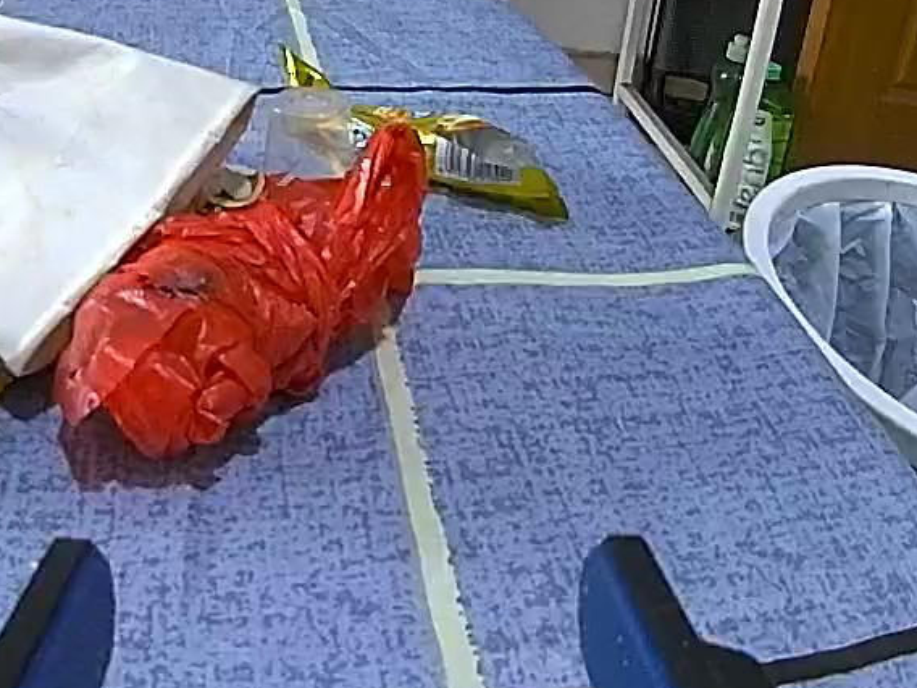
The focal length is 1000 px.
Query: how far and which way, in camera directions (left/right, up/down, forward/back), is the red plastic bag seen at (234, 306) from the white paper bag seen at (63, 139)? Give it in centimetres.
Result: 4.6 centimetres to the right, then 4.1 centimetres down, then 2.0 centimetres back
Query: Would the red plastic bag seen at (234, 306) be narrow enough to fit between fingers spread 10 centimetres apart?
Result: Yes
